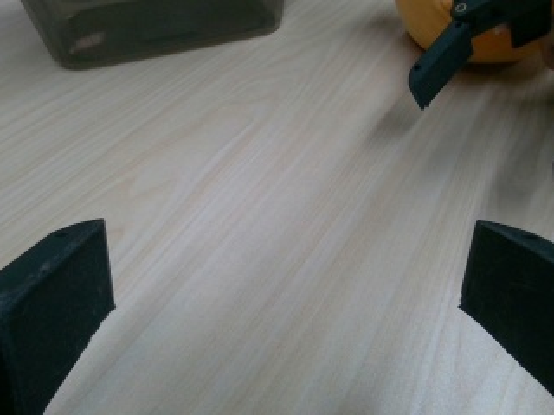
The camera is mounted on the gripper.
Does pixel column 378, row 197 lie beyond 0.09 m of the camera?
Answer:
Yes.
Does pixel column 411, row 18 lie beyond 0.2 m of the camera?
Answer:
Yes.
Does pixel column 341, row 147 lie beyond 0.4 m of the camera?
Answer:
No.
Does pixel column 19, row 398 lie beyond 0.033 m of the camera?
Answer:
Yes.
Does pixel column 395, row 324 lie beyond 0.1 m of the camera?
Answer:
Yes.
